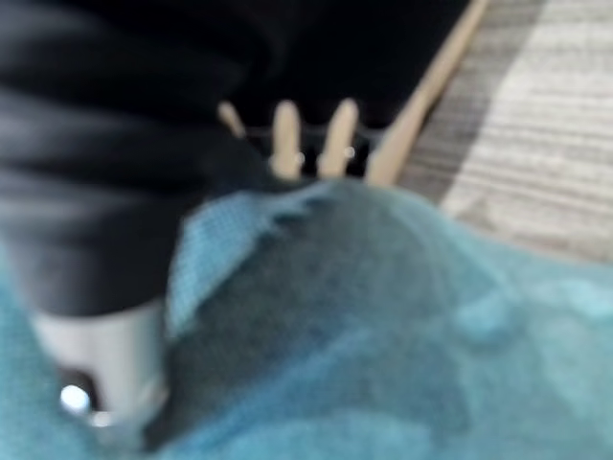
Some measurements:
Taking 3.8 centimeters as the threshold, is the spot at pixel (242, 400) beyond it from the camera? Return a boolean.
true

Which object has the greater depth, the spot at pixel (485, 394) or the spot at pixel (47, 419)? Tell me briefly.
Farther: the spot at pixel (485, 394)

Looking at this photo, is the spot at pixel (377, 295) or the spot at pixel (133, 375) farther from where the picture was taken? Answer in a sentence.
The spot at pixel (377, 295) is further.

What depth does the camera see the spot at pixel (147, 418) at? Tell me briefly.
Close to 7.7 centimeters.

